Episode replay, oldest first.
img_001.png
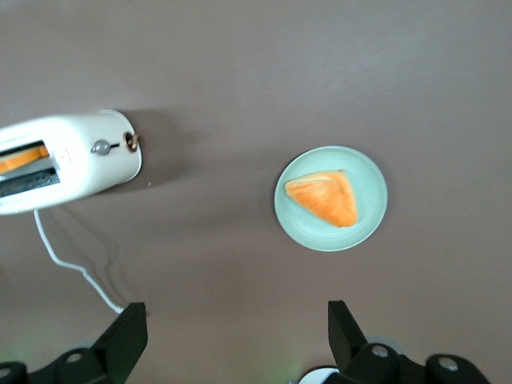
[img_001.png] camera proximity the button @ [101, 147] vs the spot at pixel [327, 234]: the button @ [101, 147]
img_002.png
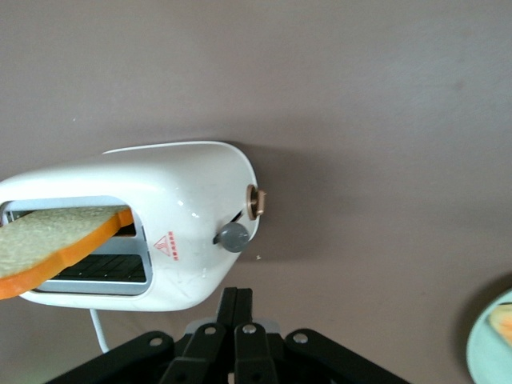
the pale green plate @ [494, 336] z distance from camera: 0.346 m
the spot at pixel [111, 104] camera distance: 0.399 m
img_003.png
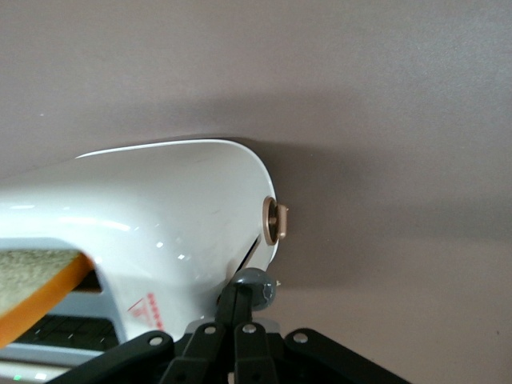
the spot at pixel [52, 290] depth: 0.163 m
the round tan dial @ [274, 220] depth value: 0.253 m
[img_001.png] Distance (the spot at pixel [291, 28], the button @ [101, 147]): 0.358 m
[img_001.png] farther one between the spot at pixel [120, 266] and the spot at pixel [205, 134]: the spot at pixel [120, 266]
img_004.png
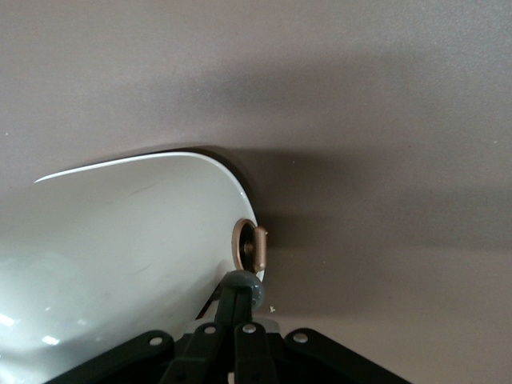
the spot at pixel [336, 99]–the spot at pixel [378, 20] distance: 0.048 m
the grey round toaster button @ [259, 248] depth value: 0.204 m
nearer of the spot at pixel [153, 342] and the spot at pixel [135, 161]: the spot at pixel [153, 342]
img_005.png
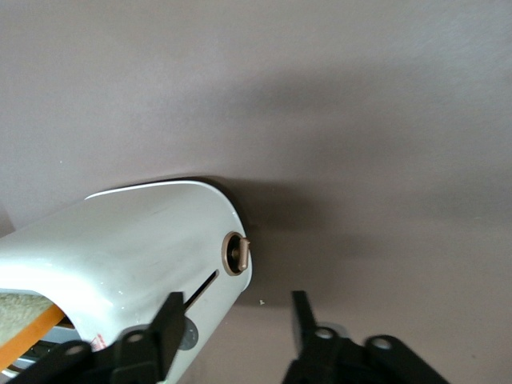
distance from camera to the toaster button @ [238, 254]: 0.282 m
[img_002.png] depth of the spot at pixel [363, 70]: 0.321 m
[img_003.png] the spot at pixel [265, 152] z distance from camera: 0.285 m
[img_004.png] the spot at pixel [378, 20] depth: 0.172 m
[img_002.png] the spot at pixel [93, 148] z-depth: 0.422 m
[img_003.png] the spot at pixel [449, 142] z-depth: 0.244 m
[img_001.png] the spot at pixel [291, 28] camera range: 0.512 m
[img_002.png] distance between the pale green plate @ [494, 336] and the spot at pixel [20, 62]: 0.685 m
